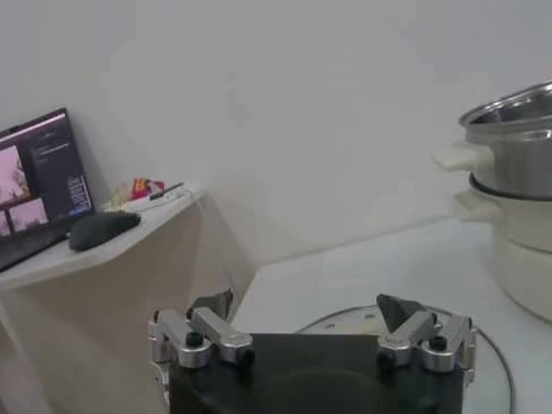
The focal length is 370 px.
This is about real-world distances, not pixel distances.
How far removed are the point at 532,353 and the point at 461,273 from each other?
0.572ft

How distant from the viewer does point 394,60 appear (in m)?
0.666

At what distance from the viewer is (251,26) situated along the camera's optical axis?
2.289ft

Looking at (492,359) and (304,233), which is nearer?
(492,359)

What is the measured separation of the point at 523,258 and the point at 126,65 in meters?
0.765

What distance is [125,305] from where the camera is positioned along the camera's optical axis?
914mm

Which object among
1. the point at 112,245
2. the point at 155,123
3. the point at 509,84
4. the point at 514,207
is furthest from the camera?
the point at 155,123

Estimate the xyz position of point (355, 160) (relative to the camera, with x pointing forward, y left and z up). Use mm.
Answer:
(726, -159, 92)

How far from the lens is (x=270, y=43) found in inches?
27.52

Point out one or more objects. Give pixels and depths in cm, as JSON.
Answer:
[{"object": "dark mouse", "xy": [100, 228], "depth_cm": 54.7}, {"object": "laptop", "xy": [15, 181], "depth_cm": 85.0}]

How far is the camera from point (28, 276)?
520 millimetres

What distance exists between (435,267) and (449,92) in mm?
327

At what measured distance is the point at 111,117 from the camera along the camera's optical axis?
79.8cm

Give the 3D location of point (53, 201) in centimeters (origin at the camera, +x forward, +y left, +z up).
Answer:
(83.4, 49.1, 1.1)

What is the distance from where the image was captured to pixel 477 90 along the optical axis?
25.72 inches

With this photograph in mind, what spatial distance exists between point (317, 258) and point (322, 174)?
0.169 metres

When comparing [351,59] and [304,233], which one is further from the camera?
[304,233]

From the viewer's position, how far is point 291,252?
801 millimetres
